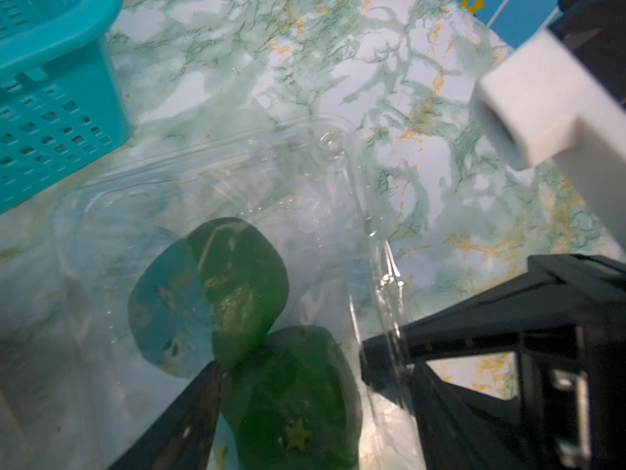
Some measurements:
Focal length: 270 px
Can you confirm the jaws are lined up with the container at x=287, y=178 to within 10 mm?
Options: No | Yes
No
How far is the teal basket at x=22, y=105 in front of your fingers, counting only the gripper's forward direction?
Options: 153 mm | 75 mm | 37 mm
75 mm
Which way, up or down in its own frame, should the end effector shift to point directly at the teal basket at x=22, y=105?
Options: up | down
up
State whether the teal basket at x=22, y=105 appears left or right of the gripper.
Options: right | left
left
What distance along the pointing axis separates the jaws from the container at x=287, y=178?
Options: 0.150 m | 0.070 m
0.150 m
